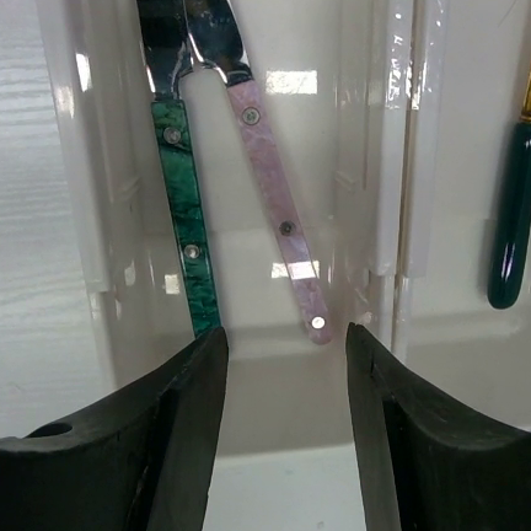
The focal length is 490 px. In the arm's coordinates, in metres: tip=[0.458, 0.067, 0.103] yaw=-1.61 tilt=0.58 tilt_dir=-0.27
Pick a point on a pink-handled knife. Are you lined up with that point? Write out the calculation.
Pink-handled knife: pixel (218, 47)
Spot straight below the gripper: (268, 270)
Offset right in the picture ~ -0.015 m
Offset up in the picture ~ 0.088 m
Picture right, in the arm's axes = (cos(yaw), sin(yaw)) = (cos(-1.61), sin(-1.61)) = (-0.039, -0.999)
Picture up, in the arm's axes = (-sin(yaw), cos(yaw)) = (0.999, -0.039)
Move = offset right * picture right + offset up * picture up = -0.015 * (-0.039, -0.999) + 0.088 * (0.999, -0.039) = (0.088, 0.012) m
Goal = tip + move = (0.458, 0.067) + (0.088, 0.012) = (0.546, 0.079) m
Distance to move = sqrt(0.088**2 + 0.012**2) = 0.089 m
Lined up (within 0.02 m)? 0.089 >= 0.02, so no
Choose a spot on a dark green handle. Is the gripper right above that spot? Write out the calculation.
Dark green handle: pixel (510, 250)
Spot straight below the gripper: (268, 270)
Offset right in the picture ~ 0.108 m
Offset up in the picture ~ 0.007 m
Picture right, in the arm's axes = (cos(yaw), sin(yaw)) = (cos(-1.61), sin(-1.61)) = (-0.039, -0.999)
Picture up, in the arm's axes = (-sin(yaw), cos(yaw)) = (0.999, -0.039)
Move = offset right * picture right + offset up * picture up = 0.108 * (-0.039, -0.999) + 0.007 * (0.999, -0.039) = (0.003, -0.108) m
Goal = tip + move = (0.458, 0.067) + (0.003, -0.108) = (0.461, -0.041) m
Distance to move = sqrt(0.003**2 + (-0.108)**2) = 0.108 m
Lined up (within 0.02 m)? 0.108 >= 0.02, so no
